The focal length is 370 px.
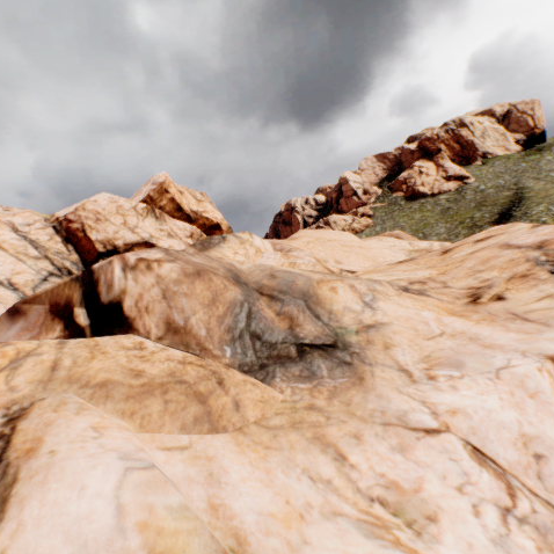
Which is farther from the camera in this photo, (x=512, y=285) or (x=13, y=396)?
(x=512, y=285)

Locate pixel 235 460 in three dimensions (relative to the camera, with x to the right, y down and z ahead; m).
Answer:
(-0.75, 3.30, 6.44)

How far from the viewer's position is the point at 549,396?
8062mm

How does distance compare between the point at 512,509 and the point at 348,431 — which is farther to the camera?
the point at 348,431

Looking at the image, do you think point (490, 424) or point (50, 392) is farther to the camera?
point (490, 424)

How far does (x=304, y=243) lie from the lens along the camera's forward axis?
89.1 feet

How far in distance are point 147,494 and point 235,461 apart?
2.52m

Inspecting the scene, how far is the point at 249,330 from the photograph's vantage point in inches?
392

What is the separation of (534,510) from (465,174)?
8261 centimetres

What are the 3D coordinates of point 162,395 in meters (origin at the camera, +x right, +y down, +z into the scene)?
(-2.36, 2.45, 7.30)

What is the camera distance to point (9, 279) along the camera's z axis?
15.6 metres

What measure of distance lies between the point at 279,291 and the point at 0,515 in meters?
8.82

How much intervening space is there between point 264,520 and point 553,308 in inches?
399

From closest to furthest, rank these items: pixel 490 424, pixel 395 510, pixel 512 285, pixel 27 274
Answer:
1. pixel 395 510
2. pixel 490 424
3. pixel 512 285
4. pixel 27 274

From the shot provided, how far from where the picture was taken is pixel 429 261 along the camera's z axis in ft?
61.3

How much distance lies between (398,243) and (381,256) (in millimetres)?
3823

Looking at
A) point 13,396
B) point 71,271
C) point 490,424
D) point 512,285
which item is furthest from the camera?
point 71,271

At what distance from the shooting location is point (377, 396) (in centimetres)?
814

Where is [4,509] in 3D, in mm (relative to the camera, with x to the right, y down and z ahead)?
(-2916, 2485, 3579)

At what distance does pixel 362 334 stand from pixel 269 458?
5084 mm

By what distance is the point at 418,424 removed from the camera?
7.47 m

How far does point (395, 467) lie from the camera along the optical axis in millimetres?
6469

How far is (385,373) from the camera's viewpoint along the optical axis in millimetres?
9061
